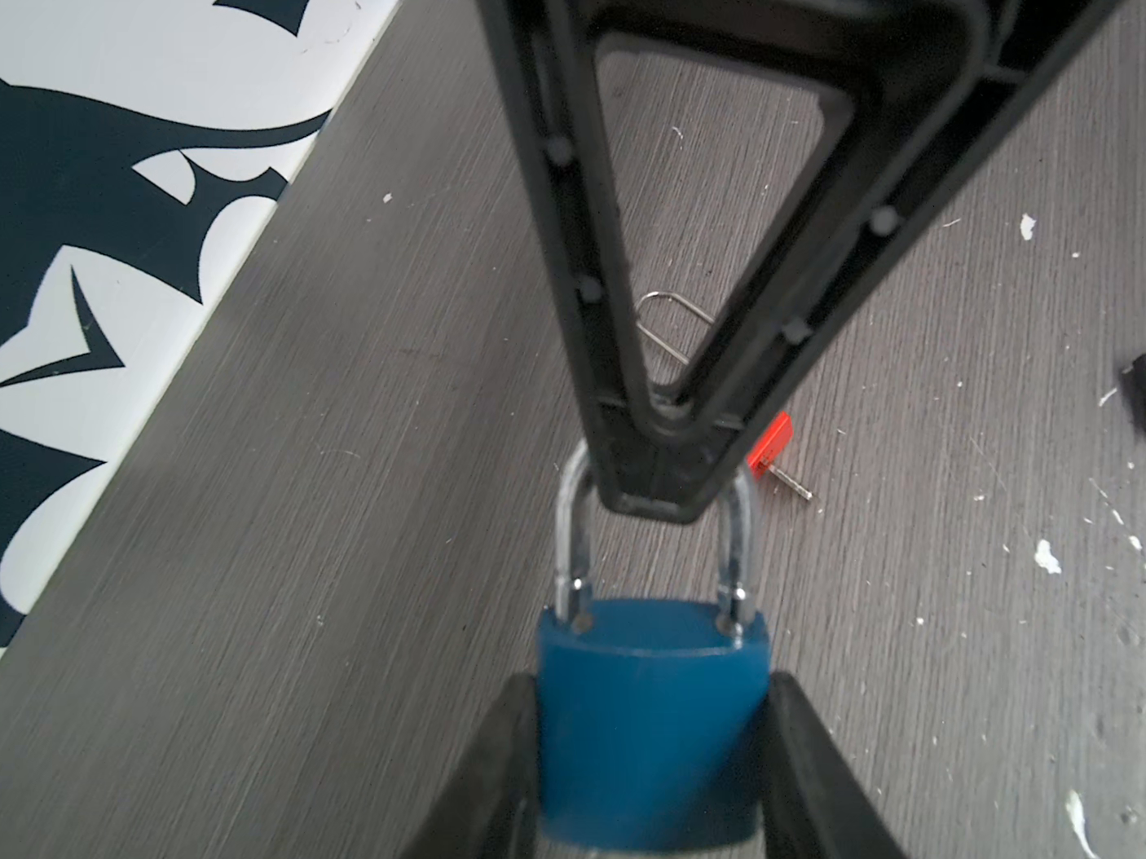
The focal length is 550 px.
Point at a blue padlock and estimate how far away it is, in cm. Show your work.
Position in the image: (650, 670)
Endpoints: (537, 641), (769, 660)
Size in the image = sqrt((769 - 537)^2 + (660 - 641)^2) = 233 px
Actual size: about 3.8 cm
Distance = focal length * actual size / size in the image = 550 * 3.8 / 233 = 9.0 cm
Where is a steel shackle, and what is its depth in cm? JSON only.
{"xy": [579, 585], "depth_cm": 8.7}
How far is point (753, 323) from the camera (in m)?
0.073
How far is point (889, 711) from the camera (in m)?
0.195
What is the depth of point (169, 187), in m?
0.402
